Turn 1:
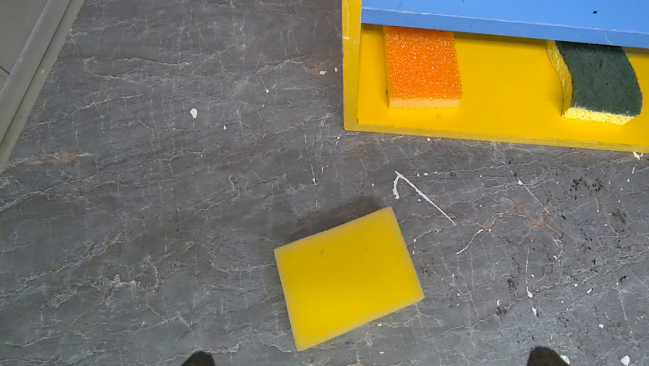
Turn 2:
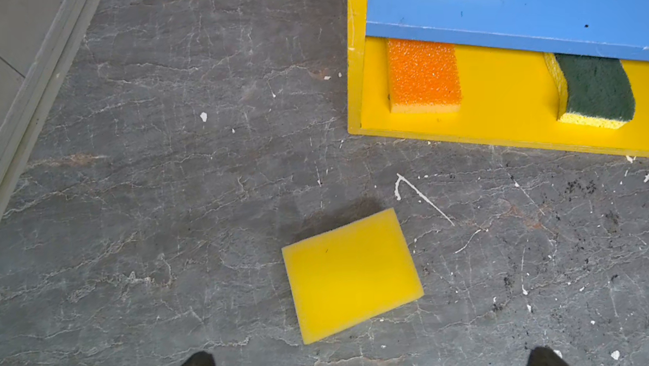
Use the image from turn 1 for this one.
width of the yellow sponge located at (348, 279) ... 97 mm
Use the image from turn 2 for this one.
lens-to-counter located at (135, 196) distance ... 332 mm
